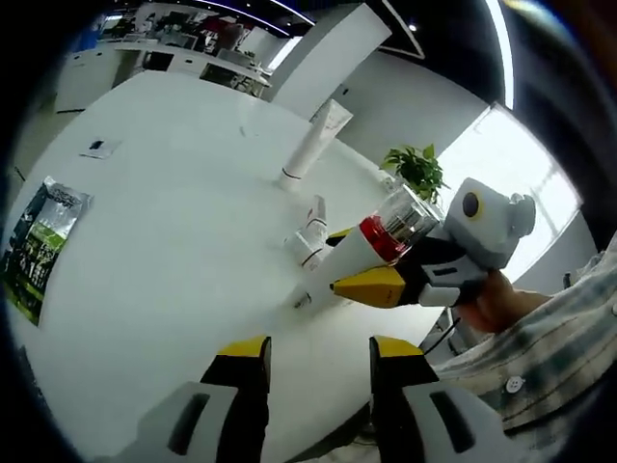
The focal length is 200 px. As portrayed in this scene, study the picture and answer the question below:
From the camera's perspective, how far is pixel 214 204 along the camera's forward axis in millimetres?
237

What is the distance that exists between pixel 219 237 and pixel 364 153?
2.82 meters

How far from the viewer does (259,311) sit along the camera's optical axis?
190 millimetres

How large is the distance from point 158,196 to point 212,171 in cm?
10.9

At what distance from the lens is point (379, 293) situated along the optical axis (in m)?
0.13

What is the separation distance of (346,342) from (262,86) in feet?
8.30

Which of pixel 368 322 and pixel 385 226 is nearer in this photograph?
pixel 385 226

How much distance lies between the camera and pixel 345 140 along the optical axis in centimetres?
279.9

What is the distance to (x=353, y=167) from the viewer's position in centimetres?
89.2

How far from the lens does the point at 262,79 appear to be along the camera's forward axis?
1.74 metres

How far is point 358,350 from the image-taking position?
0.23 metres

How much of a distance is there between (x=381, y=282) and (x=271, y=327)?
119 mm

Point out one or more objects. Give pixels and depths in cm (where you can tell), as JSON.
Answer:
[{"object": "potted plant", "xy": [416, 166], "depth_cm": 90.8}, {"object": "white table", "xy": [165, 260], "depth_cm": 15.3}, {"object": "small tube", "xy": [308, 230]}, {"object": "tall white tube", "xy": [313, 143], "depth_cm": 30.8}, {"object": "green packet", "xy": [40, 246]}]

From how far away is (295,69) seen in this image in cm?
177.2

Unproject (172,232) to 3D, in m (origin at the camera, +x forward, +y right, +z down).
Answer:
(0.174, -0.153, -0.012)

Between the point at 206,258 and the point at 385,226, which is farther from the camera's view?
the point at 206,258

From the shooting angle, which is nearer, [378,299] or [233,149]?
[378,299]

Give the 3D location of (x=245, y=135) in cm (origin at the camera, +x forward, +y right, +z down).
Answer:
(42.5, -17.6, -26.5)
